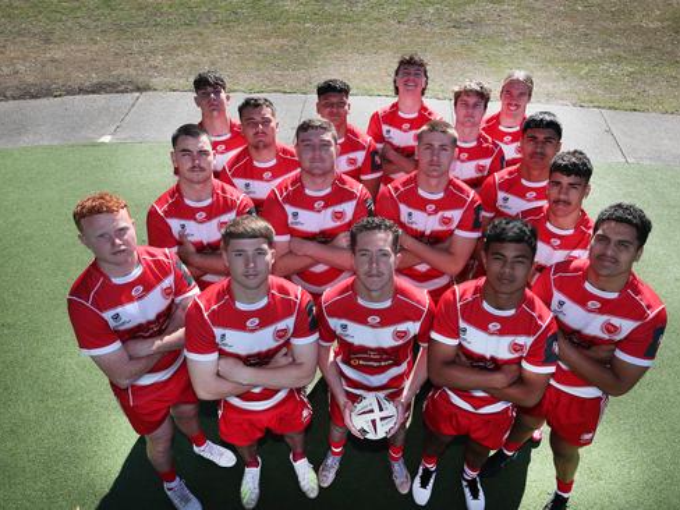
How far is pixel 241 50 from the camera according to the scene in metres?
13.7

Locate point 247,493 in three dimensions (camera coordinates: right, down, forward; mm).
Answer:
(-657, 1709, 4221)

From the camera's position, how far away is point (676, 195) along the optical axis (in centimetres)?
787

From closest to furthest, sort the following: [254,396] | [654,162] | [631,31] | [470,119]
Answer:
[254,396]
[470,119]
[654,162]
[631,31]

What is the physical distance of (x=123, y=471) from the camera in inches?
180

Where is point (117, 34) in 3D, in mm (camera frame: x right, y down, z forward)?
(-5447, -5438, 14777)

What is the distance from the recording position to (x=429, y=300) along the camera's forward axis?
12.8ft

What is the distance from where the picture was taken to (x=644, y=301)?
11.5 feet

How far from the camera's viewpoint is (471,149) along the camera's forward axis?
5514 mm

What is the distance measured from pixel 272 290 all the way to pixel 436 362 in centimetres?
116

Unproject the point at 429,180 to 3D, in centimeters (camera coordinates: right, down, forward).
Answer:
(70, -58, 450)

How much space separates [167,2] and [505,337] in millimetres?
16380

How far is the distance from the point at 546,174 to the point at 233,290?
2.78 metres

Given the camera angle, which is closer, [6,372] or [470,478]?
[470,478]

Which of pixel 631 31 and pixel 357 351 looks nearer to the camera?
pixel 357 351

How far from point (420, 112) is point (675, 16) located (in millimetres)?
14002

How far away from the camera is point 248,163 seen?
5306mm

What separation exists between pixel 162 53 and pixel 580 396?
12.5 m

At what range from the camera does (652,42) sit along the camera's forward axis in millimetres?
14092

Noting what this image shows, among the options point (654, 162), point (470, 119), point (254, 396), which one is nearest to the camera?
point (254, 396)

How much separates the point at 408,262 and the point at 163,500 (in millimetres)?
2531

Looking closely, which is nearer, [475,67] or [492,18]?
[475,67]

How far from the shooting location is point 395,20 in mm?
15651
